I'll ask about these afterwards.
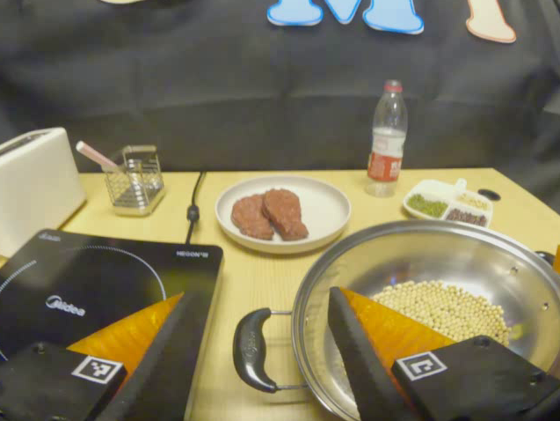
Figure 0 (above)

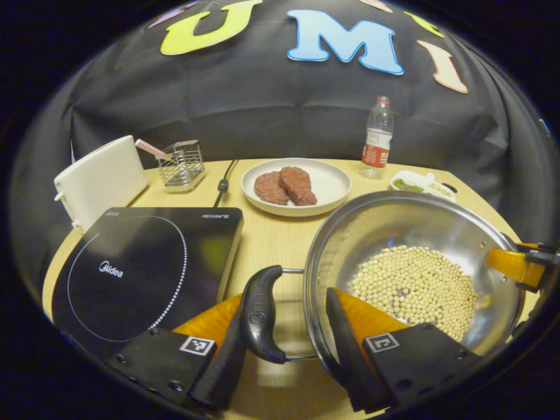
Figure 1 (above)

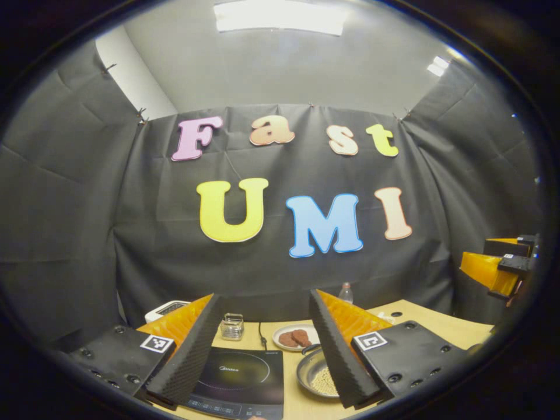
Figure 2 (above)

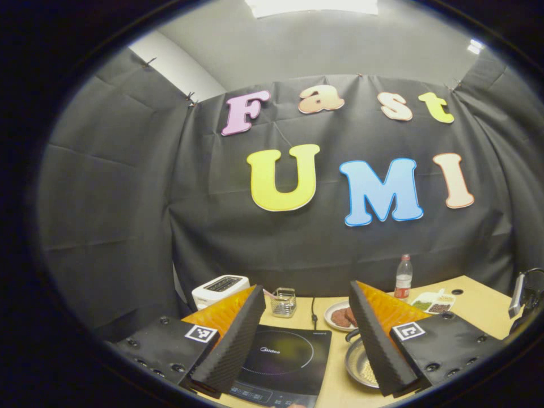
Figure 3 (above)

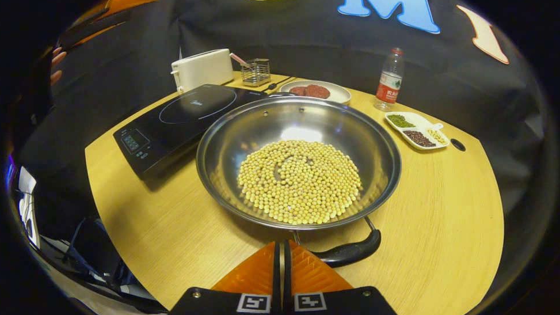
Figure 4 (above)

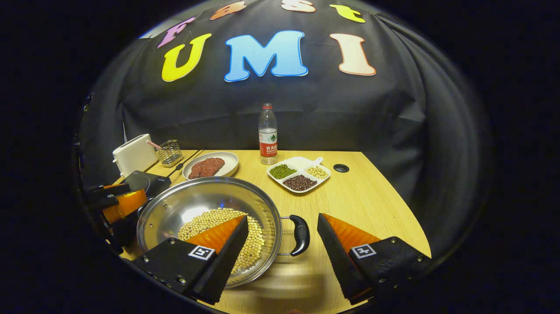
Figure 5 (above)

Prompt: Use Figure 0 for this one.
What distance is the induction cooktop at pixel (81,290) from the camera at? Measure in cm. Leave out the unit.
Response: 22.4

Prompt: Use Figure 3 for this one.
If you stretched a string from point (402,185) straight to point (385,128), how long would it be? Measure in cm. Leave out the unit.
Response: 34.5

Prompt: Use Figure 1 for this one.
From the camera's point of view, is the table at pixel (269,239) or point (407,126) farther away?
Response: point (407,126)

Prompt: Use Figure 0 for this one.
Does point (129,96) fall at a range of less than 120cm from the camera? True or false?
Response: True.

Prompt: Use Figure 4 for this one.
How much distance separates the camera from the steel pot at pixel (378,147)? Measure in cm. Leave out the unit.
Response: 24.5

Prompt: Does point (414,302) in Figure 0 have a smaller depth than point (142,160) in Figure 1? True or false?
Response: True.

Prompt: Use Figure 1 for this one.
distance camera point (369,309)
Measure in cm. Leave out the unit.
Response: 9.6

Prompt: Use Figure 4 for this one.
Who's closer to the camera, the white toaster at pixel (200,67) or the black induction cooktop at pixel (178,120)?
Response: black induction cooktop

